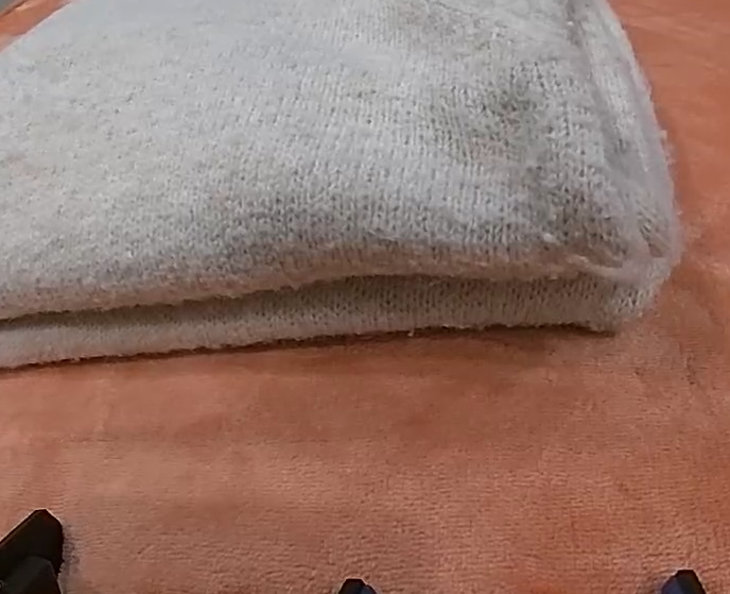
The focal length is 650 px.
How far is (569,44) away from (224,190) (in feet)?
0.28

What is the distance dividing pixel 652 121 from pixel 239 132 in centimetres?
10.7

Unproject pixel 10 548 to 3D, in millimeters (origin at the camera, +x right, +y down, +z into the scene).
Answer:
(-80, 48, 120)

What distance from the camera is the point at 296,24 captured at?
0.599 ft

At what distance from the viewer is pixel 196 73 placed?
17.0cm

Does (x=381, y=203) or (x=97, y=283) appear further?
(x=97, y=283)

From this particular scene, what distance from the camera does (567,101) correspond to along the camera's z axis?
0.12 m

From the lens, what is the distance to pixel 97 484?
0.480ft

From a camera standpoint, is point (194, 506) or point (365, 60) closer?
point (194, 506)

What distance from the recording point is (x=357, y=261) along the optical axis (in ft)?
0.44

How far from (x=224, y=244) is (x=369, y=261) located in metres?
0.03

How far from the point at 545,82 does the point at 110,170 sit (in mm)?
106

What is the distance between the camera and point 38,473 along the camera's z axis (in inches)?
6.00

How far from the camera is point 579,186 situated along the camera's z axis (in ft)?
0.38

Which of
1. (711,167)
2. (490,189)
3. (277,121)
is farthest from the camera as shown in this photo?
(711,167)

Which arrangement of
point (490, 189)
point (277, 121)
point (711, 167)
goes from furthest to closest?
point (711, 167), point (277, 121), point (490, 189)

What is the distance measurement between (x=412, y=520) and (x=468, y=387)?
0.116 feet

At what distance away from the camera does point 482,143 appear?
135mm

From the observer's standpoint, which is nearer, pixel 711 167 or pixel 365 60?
pixel 365 60

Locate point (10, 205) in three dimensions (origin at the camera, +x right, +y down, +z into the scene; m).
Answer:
(-0.100, -0.029, 0.163)

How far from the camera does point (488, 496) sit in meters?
0.12

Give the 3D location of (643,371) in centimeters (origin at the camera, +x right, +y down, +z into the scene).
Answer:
(6.4, 1.6, 14.0)

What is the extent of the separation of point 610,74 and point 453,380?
0.09m
